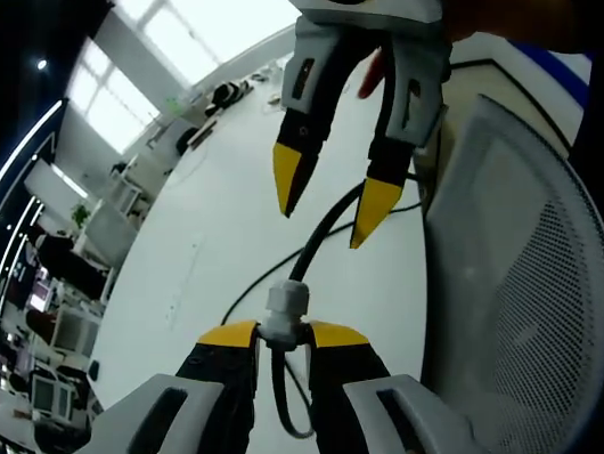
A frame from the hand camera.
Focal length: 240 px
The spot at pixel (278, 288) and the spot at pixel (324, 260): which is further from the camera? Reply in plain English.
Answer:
It would be the spot at pixel (324, 260).
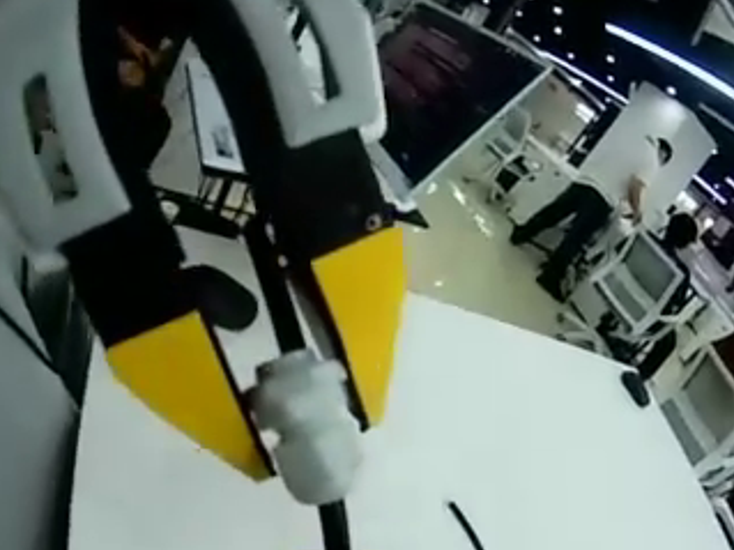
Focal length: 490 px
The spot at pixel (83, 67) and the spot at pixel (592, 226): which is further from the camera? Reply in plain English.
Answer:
It would be the spot at pixel (592, 226).
